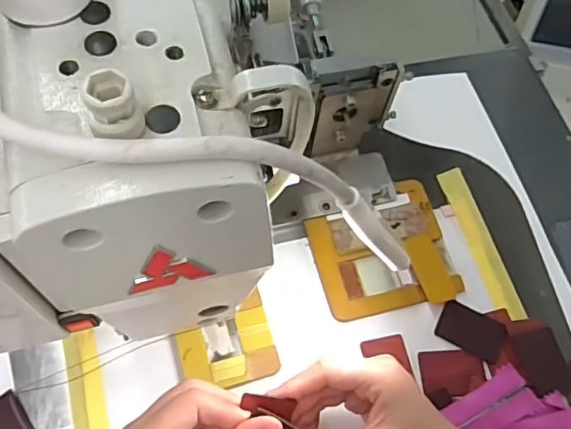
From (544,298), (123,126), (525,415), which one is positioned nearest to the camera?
(123,126)

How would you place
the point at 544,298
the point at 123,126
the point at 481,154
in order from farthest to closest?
the point at 481,154 > the point at 544,298 > the point at 123,126

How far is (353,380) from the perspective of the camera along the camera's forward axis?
33.9 cm

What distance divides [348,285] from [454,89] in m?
0.248

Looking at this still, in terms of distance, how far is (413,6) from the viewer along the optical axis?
0.629 meters

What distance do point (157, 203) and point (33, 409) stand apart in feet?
0.908

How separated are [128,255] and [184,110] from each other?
64mm

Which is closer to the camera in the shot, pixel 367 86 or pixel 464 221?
pixel 367 86

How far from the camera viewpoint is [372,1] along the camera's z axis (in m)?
0.617

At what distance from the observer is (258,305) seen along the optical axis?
17.47 inches

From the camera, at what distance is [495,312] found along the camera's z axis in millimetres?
459

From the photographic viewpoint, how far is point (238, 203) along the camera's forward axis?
21.6 cm

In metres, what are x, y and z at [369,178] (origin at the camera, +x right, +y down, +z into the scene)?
(0.075, -0.032, 0.498)

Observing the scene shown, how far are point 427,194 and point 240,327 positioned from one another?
20.6cm

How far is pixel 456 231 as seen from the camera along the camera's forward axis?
485mm

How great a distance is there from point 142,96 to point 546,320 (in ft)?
1.272

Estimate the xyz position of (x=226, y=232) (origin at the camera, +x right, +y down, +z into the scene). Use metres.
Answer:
(-0.024, 0.007, 0.229)

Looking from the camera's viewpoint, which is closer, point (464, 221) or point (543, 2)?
point (464, 221)

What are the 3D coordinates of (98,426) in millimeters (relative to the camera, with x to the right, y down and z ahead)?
(-133, 151, 399)

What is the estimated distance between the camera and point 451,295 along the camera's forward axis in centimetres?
45.3

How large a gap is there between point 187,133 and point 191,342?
25.1cm

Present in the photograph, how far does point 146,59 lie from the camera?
0.223 m
